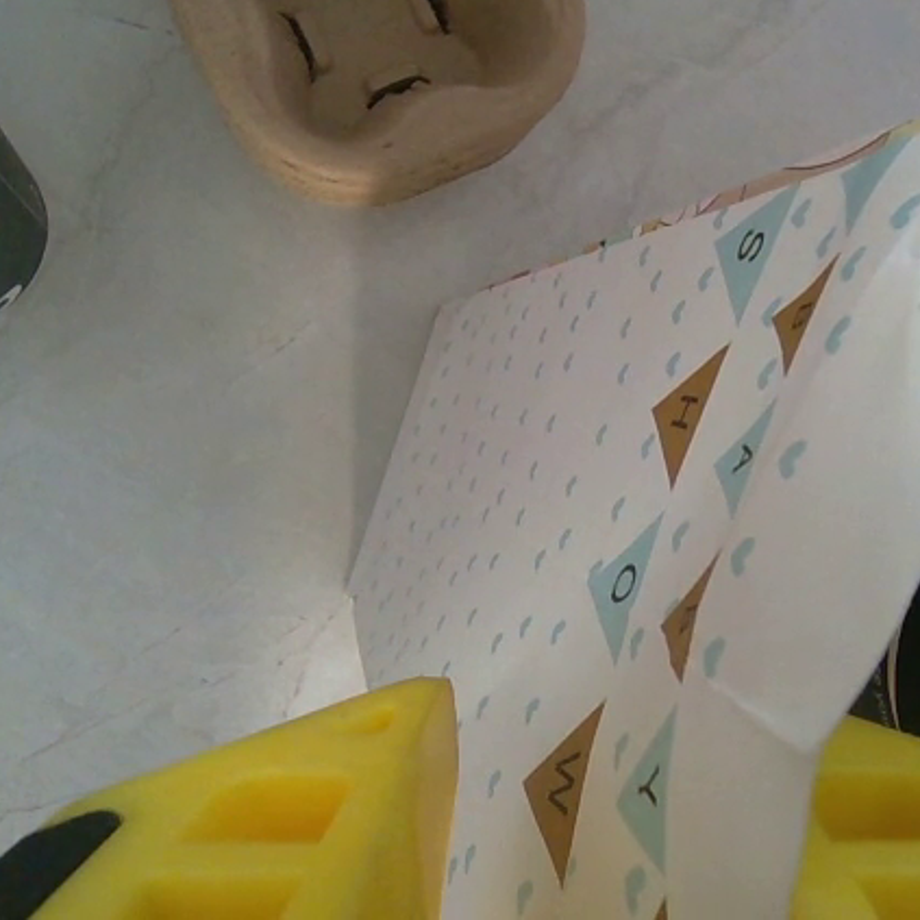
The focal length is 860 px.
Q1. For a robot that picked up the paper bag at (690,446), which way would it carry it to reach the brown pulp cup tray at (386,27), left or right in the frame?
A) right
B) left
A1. B

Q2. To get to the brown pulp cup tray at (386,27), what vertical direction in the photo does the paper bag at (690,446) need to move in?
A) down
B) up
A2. B

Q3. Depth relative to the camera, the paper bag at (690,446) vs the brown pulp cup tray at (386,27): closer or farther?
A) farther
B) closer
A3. B

